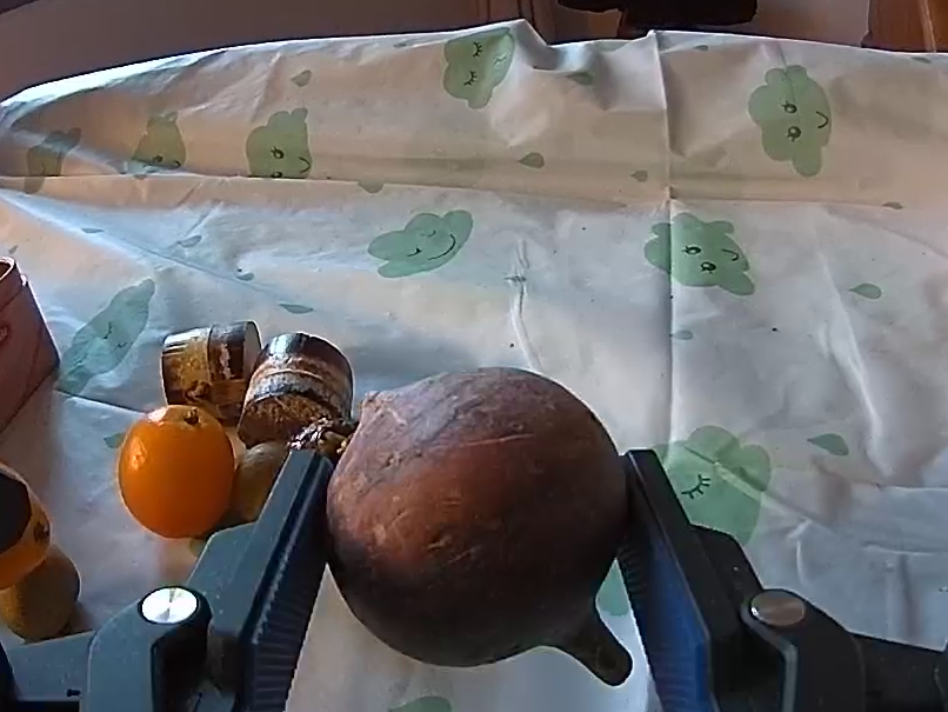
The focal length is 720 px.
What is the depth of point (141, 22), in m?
1.312
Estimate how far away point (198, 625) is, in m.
0.073
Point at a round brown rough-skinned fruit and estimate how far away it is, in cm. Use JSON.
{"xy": [474, 490], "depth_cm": 9.0}
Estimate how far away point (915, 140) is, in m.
0.322
